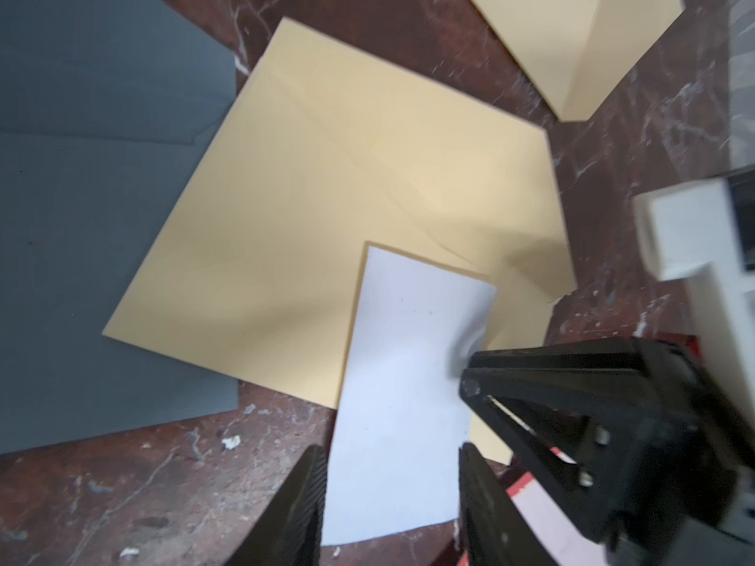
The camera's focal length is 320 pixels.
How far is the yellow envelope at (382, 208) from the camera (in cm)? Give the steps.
True size: about 15.7 cm
Edges: (300, 397), (437, 84)
Size in the image = sqrt((437 - 300)^2 + (397 - 84)^2) = 342 px
Depth = focal length * true size / size in the image = 320 * 15.7 / 342 = 14.7 cm
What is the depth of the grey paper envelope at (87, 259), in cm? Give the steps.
True size: about 8.9 cm
Edges: (86, 139), (90, 435)
Size in the image = sqrt((90 - 86)^2 + (435 - 139)^2) = 296 px
Depth = focal length * true size / size in the image = 320 * 8.9 / 296 = 9.6 cm
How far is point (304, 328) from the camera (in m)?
0.137
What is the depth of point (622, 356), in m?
0.152
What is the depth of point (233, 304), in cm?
12.3
